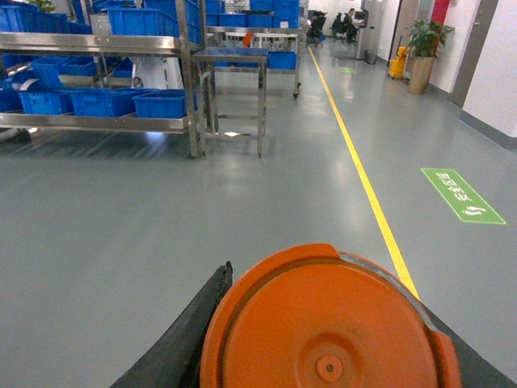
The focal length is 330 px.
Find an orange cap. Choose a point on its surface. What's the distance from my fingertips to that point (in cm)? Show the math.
Where the fingertips would meet: pixel (293, 274), depth ≈ 10.1 cm
Orange cap: pixel (323, 324), depth ≈ 6.5 cm
Forward = object depth − fingertip depth = 6.5 − 10.1 = -3.6 cm
Right of the fingertips ≈ 0.3 cm
Down from the fingertips ≈ 0.2 cm
Distance = √(forward² + right² + down²) = √((-3.6)² + 0.3² + 0.2²) = 3.6 cm
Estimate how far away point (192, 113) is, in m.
2.485
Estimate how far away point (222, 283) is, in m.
0.075
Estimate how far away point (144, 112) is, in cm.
238.9
